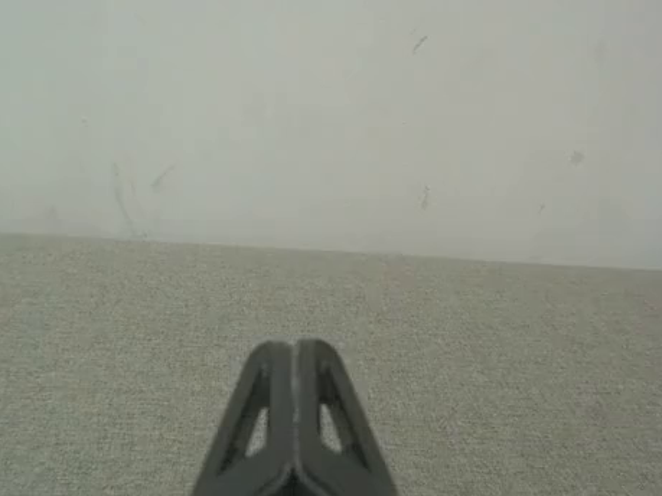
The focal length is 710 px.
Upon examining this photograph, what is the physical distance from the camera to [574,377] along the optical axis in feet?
1.160

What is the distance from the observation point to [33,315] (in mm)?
374

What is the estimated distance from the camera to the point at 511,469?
0.958 feet

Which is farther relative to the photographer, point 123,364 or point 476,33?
point 476,33

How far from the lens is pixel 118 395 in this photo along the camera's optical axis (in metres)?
0.314

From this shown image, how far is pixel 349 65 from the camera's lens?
56.6cm

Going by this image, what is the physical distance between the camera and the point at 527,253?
2.160 feet

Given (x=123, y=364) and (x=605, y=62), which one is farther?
(x=605, y=62)

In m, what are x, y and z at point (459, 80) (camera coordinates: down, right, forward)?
(-0.134, 0.102, 0.575)

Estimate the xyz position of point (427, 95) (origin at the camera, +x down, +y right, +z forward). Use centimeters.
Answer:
(-12.3, 7.7, 58.1)

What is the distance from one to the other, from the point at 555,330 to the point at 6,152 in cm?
45.6

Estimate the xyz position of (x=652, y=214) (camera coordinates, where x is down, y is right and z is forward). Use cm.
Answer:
(-3.0, 28.8, 64.6)

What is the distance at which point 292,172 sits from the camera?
1.997 ft

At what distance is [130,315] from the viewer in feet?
1.245

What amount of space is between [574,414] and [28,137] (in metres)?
0.472

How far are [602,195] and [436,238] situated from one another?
0.491 ft

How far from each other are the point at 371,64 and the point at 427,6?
60 millimetres

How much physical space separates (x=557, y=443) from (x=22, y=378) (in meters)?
0.241

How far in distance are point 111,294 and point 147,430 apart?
0.125 meters

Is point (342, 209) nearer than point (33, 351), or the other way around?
point (33, 351)

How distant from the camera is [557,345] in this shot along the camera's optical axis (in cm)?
38.0
